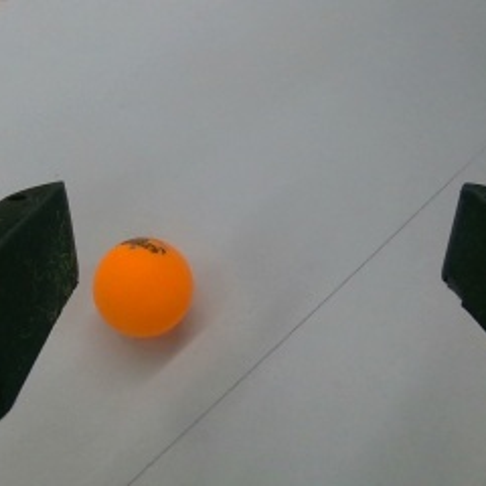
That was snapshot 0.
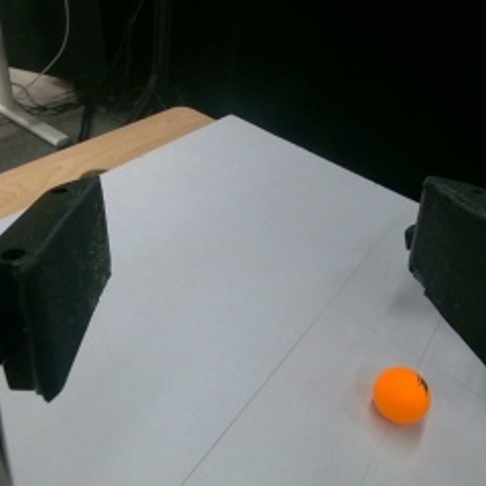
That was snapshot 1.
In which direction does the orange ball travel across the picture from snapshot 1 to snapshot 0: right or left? left
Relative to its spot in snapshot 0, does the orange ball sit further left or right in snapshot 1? right
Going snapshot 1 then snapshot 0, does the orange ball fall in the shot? no
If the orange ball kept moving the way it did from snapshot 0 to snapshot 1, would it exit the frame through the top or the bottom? the bottom
